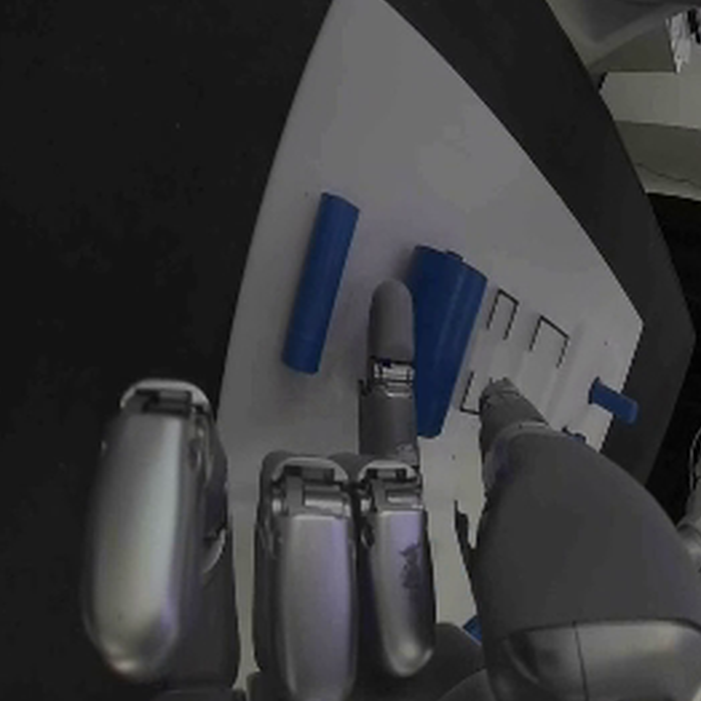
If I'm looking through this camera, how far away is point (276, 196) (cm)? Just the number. 12.6
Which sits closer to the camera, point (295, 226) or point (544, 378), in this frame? point (295, 226)
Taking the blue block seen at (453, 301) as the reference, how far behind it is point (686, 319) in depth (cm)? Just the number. 27.4
